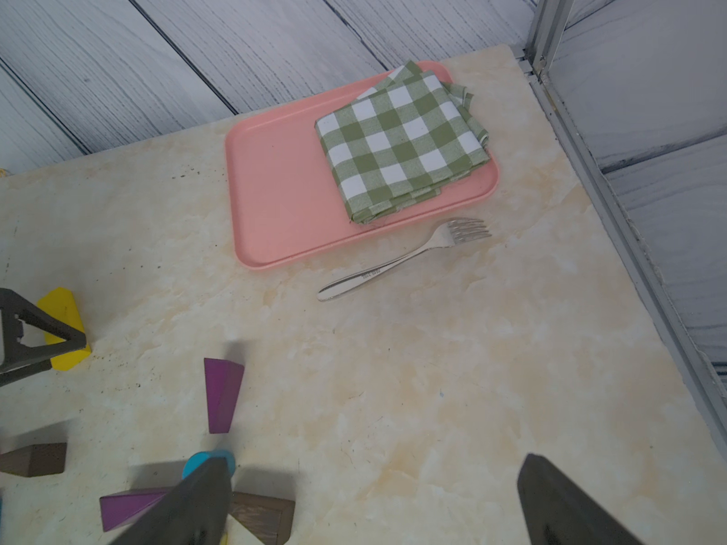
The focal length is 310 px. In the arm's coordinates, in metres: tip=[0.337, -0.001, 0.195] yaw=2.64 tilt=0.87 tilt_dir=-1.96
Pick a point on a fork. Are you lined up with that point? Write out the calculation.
Fork: pixel (463, 230)
Where the gripper would land if lowered vertically: (406, 441)
Gap right in the picture: about 0.066 m
Gap up in the picture: about 0.188 m
Picture right, in the arm's axes = (cos(yaw), sin(yaw)) = (cos(2.64), sin(2.64)) = (-0.877, 0.481)
Picture up, in the arm's axes = (-sin(yaw), cos(yaw)) = (-0.481, -0.877)
Move = gap right * picture right + gap up * picture up = 0.066 * (-0.877, 0.481) + 0.188 * (-0.481, -0.877) = (-0.148, -0.133) m
New position = tip + move = (0.337, -0.001) + (-0.148, -0.133) = (0.189, -0.134) m
Length of the move = sqrt((-0.148)^2 + (-0.133)^2) = 0.199 m
Lined up (within 0.02 m)? 0.199 >= 0.02, so no
